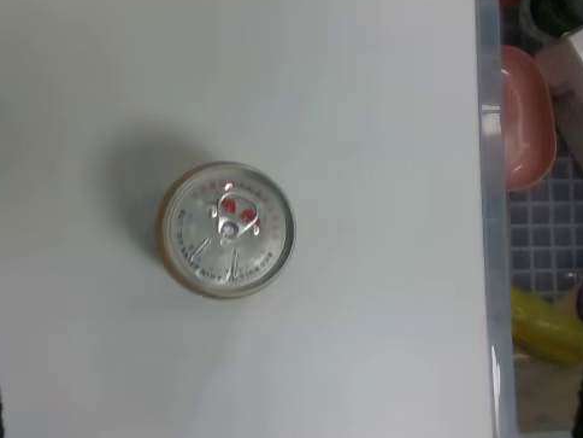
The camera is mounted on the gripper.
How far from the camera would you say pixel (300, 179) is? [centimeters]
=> ~42.1 cm
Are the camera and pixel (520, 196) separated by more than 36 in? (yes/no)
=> No
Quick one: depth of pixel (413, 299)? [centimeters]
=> ~42.8 cm
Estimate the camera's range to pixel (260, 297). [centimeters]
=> ~41.3 cm
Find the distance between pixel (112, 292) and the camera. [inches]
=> ~15.7 in
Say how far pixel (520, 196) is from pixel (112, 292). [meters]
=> ~0.432 m
